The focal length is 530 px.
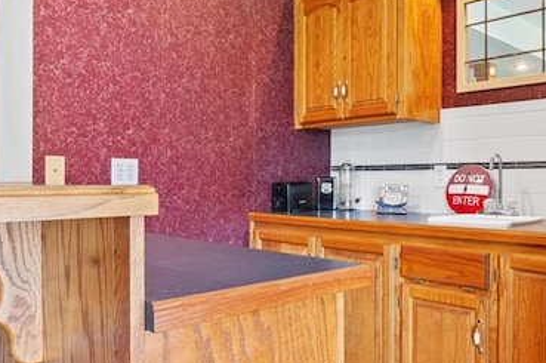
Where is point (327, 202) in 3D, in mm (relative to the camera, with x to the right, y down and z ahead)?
(322, 119, 3064)

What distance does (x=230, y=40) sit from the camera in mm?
2812

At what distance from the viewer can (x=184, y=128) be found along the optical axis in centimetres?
265

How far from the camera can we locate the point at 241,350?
34.4 inches

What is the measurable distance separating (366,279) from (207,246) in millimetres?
427

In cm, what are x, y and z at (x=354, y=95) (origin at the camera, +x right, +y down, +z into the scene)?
(42, -44, 270)

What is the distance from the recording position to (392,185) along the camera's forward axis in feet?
9.40

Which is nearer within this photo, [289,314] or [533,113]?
[289,314]

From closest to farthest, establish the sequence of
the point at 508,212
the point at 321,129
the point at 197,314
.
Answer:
the point at 197,314 < the point at 508,212 < the point at 321,129

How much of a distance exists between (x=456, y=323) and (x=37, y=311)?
1.55 m

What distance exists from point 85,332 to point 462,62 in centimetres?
228

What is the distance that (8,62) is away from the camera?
2438mm

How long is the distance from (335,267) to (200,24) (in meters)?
2.01

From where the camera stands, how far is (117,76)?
2.42 metres

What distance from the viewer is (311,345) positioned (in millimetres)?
951

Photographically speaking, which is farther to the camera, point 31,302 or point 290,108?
point 290,108

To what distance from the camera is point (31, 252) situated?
2.83 feet

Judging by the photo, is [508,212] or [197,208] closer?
[508,212]

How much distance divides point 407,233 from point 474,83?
92 cm

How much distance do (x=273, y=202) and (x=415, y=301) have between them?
3.52 ft

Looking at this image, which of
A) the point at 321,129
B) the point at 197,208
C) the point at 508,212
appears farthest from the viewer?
the point at 321,129

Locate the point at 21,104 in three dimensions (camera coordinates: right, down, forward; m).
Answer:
(-1.00, -0.31, 2.30)

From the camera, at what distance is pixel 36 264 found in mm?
870
